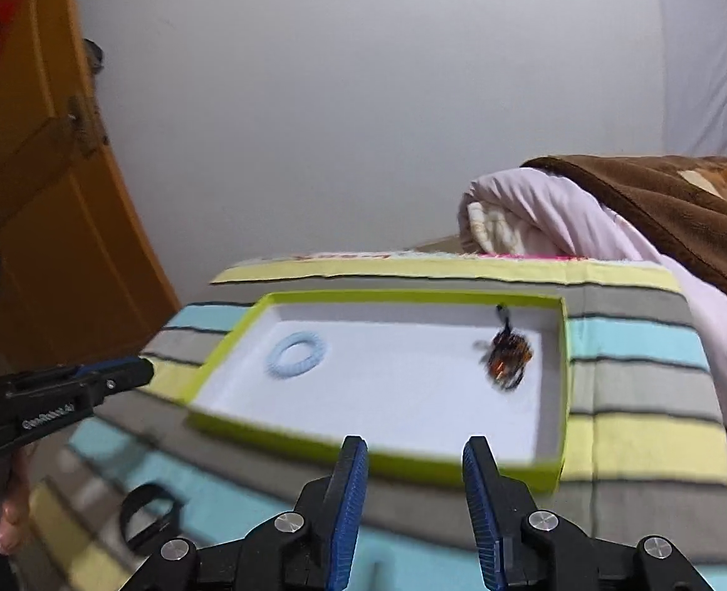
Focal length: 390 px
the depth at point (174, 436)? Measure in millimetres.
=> about 293 mm
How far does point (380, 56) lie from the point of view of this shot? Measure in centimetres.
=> about 107.9 cm
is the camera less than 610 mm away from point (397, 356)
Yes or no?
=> yes
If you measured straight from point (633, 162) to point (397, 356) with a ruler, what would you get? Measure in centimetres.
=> about 59.7 cm
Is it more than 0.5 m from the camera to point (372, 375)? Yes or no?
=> no
